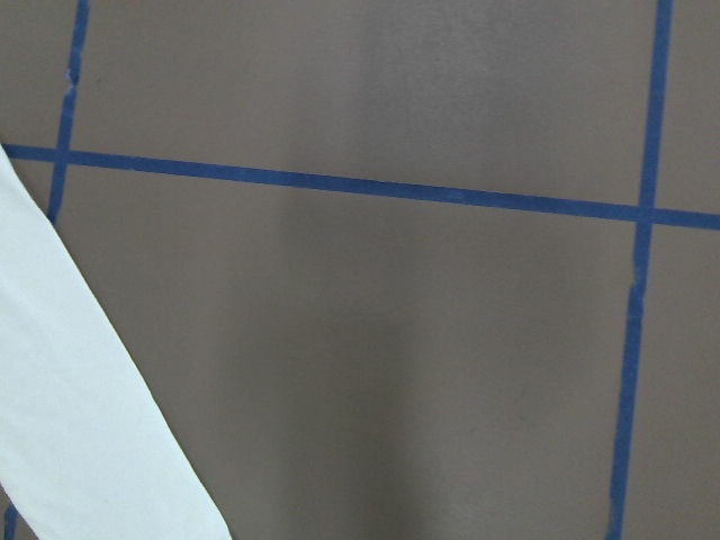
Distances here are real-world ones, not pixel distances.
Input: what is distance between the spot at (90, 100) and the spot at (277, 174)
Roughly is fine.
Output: Around 148mm
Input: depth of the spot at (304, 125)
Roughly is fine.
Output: Around 357mm
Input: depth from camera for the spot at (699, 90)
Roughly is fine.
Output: Around 333mm
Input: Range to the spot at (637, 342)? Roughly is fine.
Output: Around 333mm
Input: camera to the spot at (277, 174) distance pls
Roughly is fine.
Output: Around 357mm
